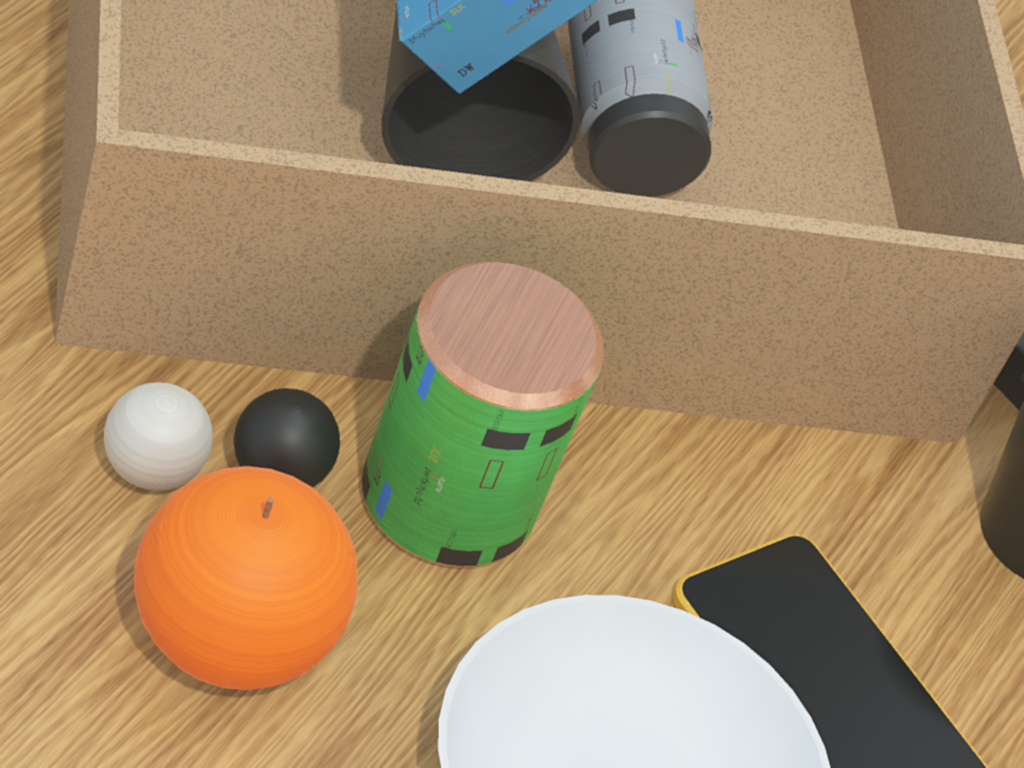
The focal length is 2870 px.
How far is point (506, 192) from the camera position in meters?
1.132

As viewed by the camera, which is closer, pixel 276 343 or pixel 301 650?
pixel 301 650

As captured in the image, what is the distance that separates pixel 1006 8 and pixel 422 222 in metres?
0.470

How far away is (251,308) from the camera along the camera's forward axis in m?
1.174

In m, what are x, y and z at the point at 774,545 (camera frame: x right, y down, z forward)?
(0.110, 0.067, 1.199)

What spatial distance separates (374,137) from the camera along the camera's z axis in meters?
1.303

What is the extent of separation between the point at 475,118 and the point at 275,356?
7.07 inches

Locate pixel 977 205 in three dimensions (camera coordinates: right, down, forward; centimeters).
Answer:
(20.5, -7.8, 126.2)

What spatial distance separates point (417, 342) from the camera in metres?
1.094

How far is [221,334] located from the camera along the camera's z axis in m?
1.185

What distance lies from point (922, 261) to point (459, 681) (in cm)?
26.8

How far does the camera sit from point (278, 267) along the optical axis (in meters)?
1.156

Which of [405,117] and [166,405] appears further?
[405,117]

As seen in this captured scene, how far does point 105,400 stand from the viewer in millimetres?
1170

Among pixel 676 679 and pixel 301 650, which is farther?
pixel 676 679

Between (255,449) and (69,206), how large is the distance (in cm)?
13.8

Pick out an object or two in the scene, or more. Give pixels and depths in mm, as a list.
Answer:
- jar (642, 94): 1283 mm
- ball (288, 435): 1131 mm

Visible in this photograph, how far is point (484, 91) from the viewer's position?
1321 mm
